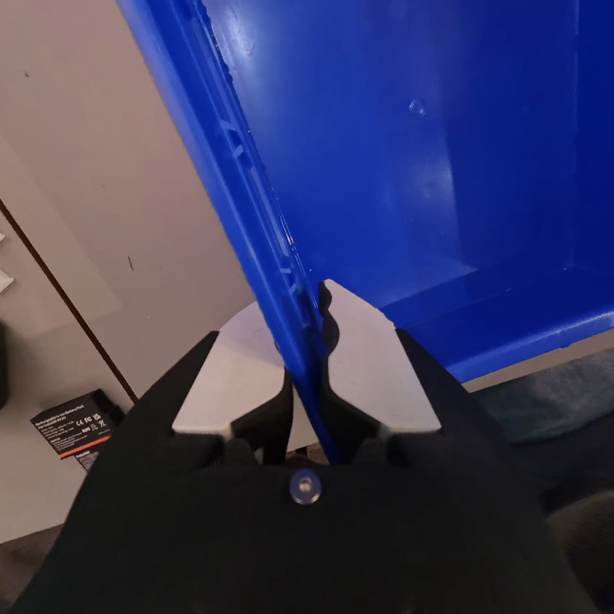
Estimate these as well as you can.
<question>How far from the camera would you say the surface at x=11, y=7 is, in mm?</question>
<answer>117 mm</answer>
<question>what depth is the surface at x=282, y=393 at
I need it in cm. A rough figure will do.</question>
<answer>7 cm</answer>
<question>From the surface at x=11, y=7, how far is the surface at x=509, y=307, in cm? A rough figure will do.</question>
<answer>30 cm</answer>
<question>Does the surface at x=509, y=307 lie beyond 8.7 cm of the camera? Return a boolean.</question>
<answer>true</answer>
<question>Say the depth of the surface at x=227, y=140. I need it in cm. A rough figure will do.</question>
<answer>7 cm</answer>
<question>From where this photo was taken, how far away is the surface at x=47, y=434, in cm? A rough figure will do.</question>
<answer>19 cm</answer>
